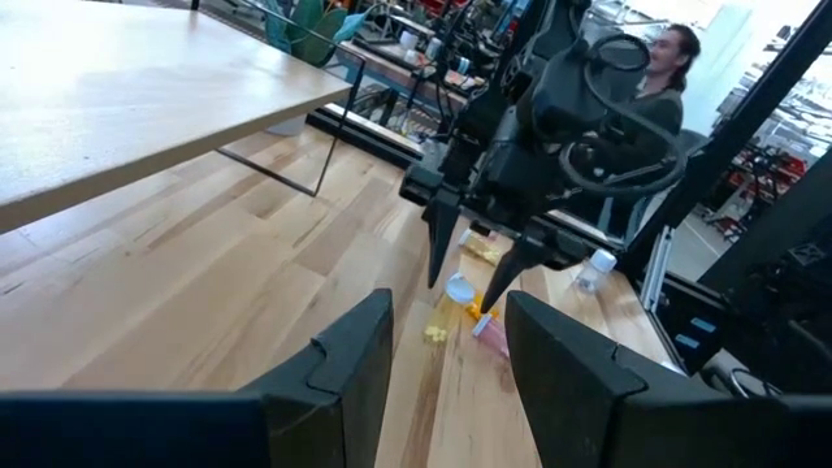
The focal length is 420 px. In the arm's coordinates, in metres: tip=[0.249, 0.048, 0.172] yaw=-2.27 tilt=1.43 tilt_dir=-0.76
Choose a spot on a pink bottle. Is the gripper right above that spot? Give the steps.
Pink bottle: at (489, 332)
Going straight down, the gripper lands: below the picture
Offset right in the picture ≈ 0.143 m
Offset up in the picture ≈ 0.247 m
Picture right, in the arm's axes = (cos(yaw), sin(yaw)) = (cos(-2.27), sin(-2.27)) = (-0.644, -0.765)
Picture up, in the arm's axes = (-sin(yaw), cos(yaw)) = (0.765, -0.644)
Move = offset right × picture right + offset up × picture up = 0.143 × (-0.644, -0.765) + 0.247 × (0.765, -0.644) = (0.097, -0.268) m
New position = tip + move = (0.249, 0.048) + (0.097, -0.268) = (0.346, -0.220) m
Length of the move = √(0.097² + (-0.268)²) = 0.285 m
Lined up (within 0.02 m)? 0.285 ≥ 0.02, so no
